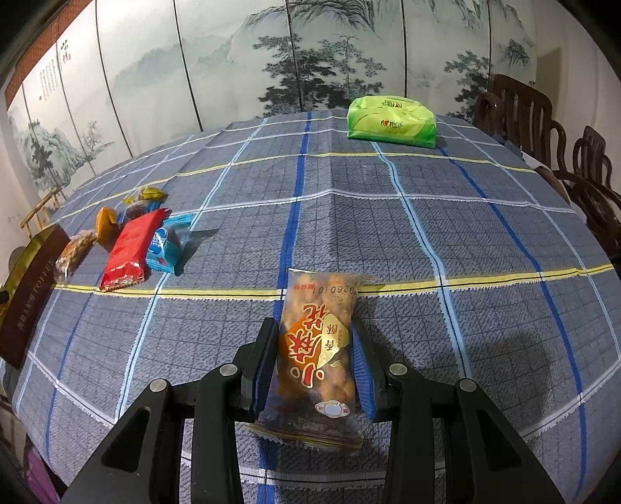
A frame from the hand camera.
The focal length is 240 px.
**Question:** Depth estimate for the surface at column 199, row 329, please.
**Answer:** Approximately 13.7 centimeters

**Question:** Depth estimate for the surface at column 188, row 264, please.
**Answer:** Approximately 17.7 centimeters

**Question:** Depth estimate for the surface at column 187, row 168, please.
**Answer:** Approximately 33.0 centimeters

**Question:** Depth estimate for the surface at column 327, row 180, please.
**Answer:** Approximately 24.1 centimeters

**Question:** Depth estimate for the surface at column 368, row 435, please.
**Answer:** Approximately 8.9 centimeters

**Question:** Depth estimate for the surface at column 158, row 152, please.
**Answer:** Approximately 47.4 centimeters

